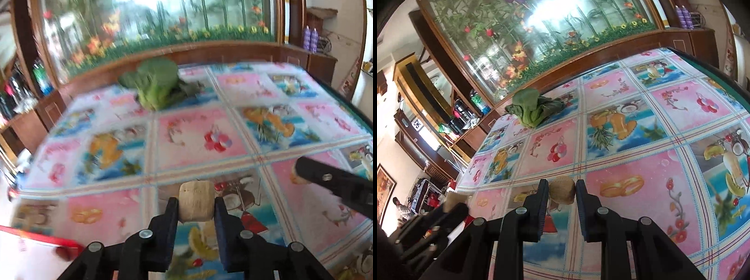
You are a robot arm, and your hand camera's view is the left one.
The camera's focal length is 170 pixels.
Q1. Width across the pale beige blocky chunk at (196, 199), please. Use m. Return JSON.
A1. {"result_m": 0.024}

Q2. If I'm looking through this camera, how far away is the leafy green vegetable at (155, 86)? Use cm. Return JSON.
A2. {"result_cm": 29.0}

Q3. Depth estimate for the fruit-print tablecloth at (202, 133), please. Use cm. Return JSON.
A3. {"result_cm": 26.1}

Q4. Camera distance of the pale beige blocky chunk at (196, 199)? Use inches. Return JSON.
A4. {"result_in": 4.3}

